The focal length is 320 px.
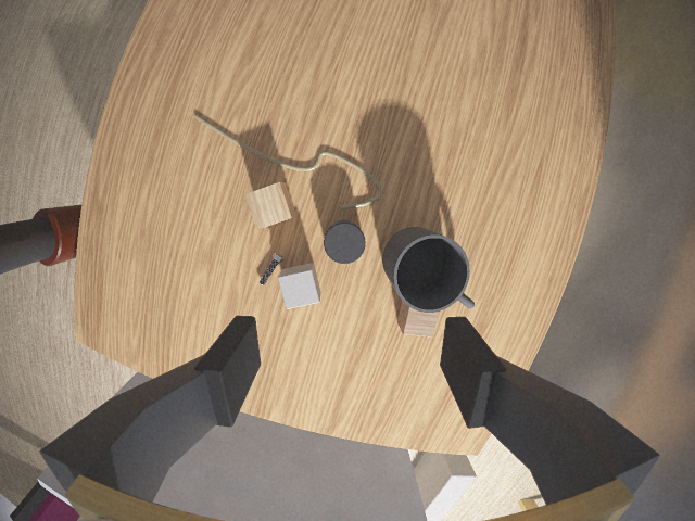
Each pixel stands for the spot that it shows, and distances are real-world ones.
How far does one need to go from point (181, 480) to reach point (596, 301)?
861mm

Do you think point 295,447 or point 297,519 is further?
point 295,447

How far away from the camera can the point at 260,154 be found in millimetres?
351

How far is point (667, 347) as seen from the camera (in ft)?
1.019

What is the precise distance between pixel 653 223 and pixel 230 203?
26.87 inches

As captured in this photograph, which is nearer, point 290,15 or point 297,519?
point 290,15

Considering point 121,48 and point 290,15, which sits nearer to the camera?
point 290,15

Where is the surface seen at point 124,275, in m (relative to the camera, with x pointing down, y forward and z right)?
(0.020, 0.378, -0.311)

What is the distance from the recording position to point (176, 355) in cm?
40.4

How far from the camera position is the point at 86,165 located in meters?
1.020

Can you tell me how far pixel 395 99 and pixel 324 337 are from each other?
30.6 cm

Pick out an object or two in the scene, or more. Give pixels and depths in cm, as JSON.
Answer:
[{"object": "cylinder", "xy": [344, 242], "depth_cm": 34.4}, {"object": "bolt", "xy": [272, 267], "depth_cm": 37.5}, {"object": "mug", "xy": [427, 269], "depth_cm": 38.7}, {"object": "block", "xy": [300, 286], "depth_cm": 35.0}]

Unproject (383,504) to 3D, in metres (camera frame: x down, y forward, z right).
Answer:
(0.514, 0.547, 0.077)

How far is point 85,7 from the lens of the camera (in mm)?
846

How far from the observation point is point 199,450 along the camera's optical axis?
539 millimetres

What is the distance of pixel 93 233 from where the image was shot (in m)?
0.365

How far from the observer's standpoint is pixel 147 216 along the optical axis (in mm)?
364

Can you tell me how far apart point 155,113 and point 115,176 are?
0.334 feet
